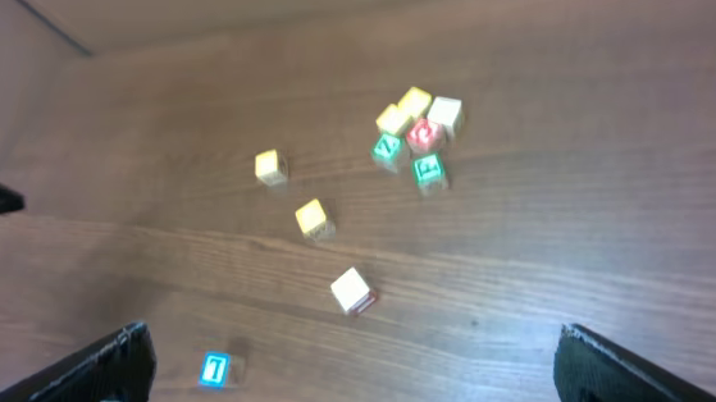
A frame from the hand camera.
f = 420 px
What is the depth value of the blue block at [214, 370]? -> 42.0 cm
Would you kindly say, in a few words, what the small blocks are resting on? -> A brown wood-grain surface
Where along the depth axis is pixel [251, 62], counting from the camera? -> 68.0 cm
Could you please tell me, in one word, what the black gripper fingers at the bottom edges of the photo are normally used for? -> Grasping
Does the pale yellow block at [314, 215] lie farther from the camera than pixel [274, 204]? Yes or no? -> no
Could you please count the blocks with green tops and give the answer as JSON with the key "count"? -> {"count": 2}
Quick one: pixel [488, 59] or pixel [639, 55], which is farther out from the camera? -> pixel [488, 59]
